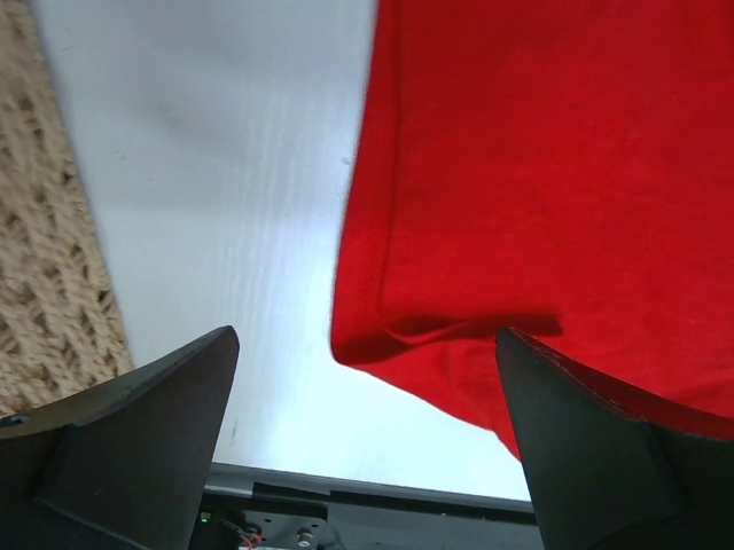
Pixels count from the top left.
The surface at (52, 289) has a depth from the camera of 7.0 inches.
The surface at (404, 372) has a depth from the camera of 10.3 inches.
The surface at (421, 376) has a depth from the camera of 10.4 inches.
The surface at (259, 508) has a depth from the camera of 14.9 inches.
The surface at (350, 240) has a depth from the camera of 8.1 inches.
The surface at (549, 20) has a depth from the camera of 5.9 inches.
